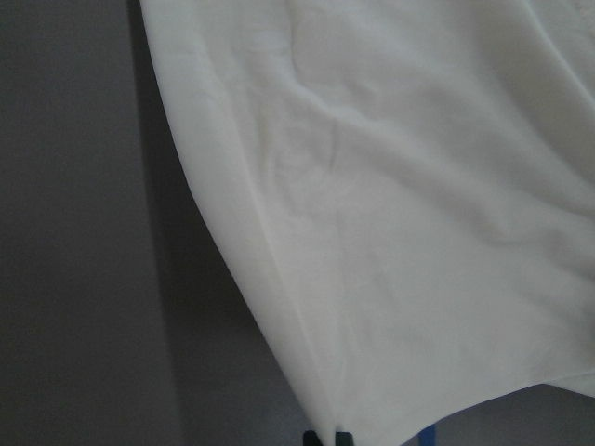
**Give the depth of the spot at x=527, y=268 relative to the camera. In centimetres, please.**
23.7 centimetres, roughly.

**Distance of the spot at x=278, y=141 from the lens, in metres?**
It's roughly 0.200 metres from the lens.

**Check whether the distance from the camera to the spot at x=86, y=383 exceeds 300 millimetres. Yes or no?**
no

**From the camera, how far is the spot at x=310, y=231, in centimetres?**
Looks like 20.4 centimetres.

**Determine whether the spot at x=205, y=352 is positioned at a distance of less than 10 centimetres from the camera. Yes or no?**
no

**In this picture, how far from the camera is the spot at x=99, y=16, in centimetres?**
Around 18.7 centimetres.

